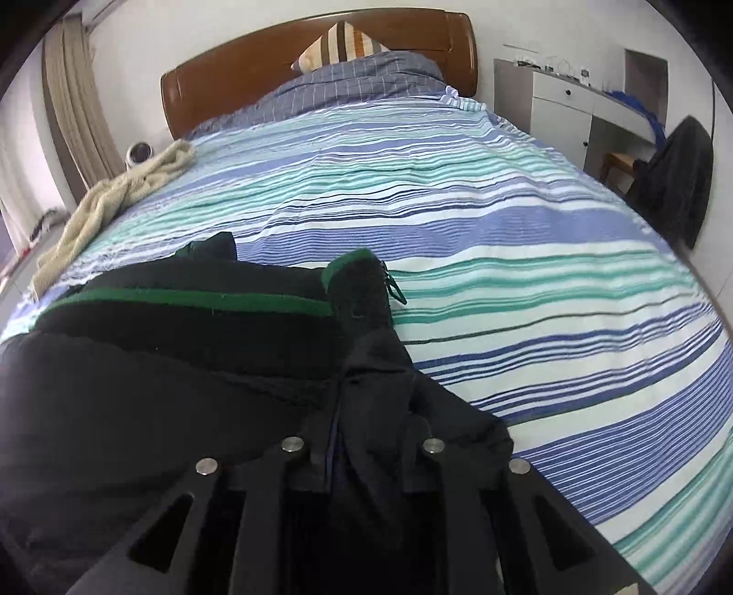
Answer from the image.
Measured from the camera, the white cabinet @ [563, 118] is 85.0 centimeters away.
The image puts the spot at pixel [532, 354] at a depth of 12.9 centimeters.
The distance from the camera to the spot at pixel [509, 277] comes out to 16.6 centimeters.
